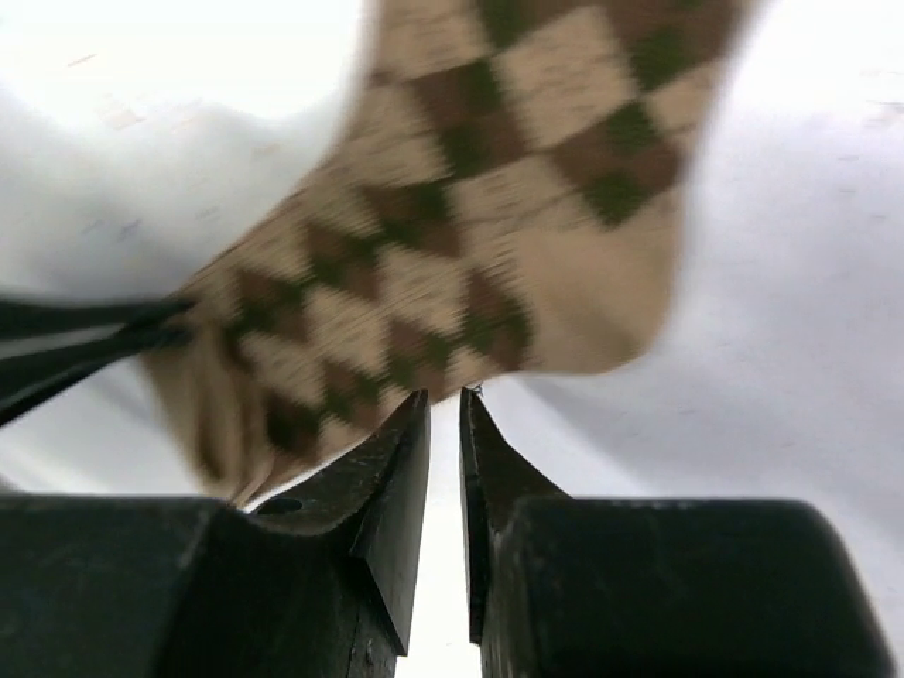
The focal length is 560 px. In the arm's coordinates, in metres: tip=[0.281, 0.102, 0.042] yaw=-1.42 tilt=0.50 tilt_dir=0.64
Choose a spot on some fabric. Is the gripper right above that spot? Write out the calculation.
Fabric: at (482, 233)
Spot straight below the gripper: (464, 367)
Error right in the image: about 0.005 m
Error up in the image: about 0.042 m
Image right, in the arm's axes = (cos(yaw), sin(yaw)) = (cos(-1.42), sin(-1.42)) = (0.150, -0.989)
Image up, in the arm's axes = (-sin(yaw), cos(yaw)) = (0.989, 0.150)
Move = error right * image right + error up * image up = 0.005 * (0.150, -0.989) + 0.042 * (0.989, 0.150) = (0.042, 0.001) m
Goal = tip + move = (0.281, 0.102) + (0.042, 0.001) = (0.323, 0.103) m
Distance to move = sqrt(0.042^2 + 0.001^2) = 0.042 m
Lined up (within 0.02 m)? 0.042 >= 0.02, so no
